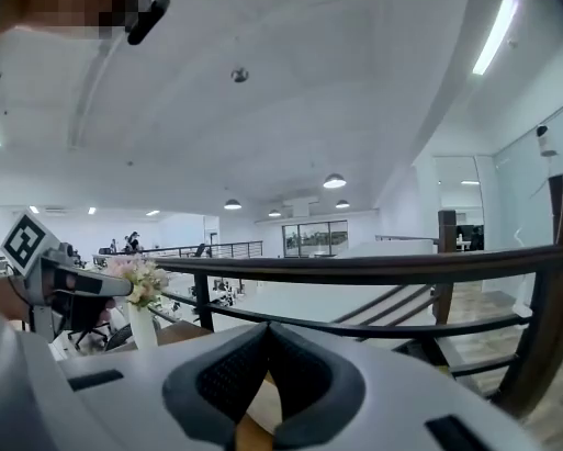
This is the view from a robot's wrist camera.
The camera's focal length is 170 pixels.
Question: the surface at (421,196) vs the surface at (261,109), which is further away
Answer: surface at (261,109)

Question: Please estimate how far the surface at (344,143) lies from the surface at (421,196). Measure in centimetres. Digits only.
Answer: 220

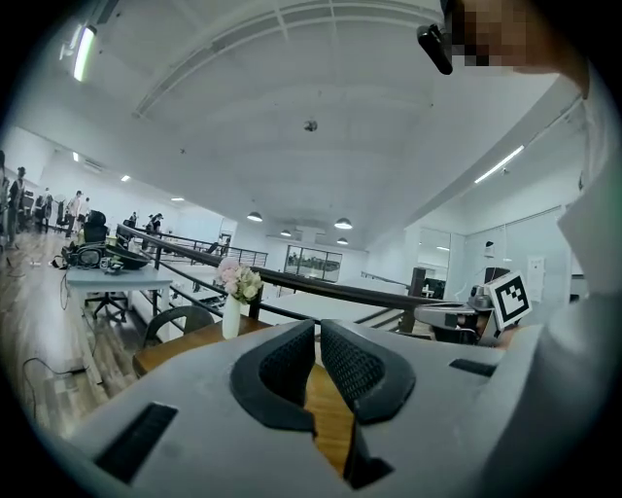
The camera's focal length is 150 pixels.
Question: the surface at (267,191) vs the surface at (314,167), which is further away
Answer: surface at (267,191)

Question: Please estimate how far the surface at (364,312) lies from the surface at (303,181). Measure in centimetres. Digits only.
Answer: 370

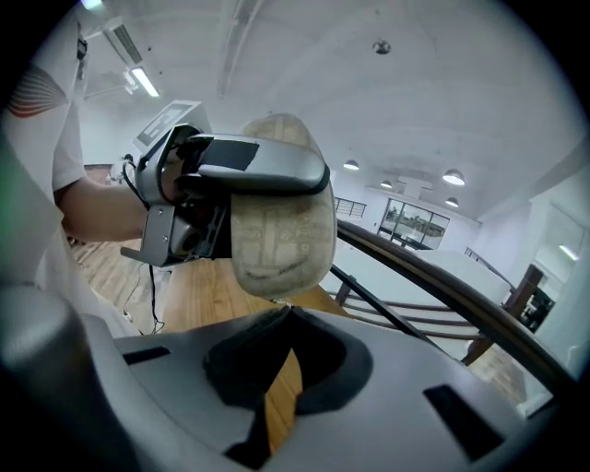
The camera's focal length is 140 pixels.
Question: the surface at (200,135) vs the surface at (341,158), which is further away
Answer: surface at (341,158)

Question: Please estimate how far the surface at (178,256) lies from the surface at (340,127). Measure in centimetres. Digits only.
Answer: 481

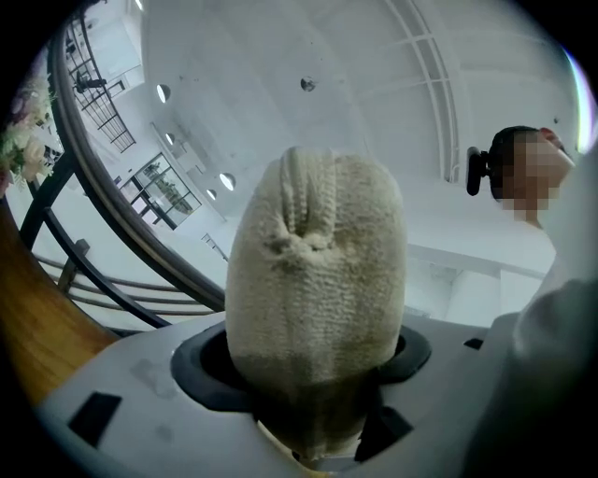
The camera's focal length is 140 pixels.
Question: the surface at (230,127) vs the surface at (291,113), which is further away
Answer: surface at (230,127)

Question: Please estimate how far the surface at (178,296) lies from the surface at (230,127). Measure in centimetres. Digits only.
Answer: 408

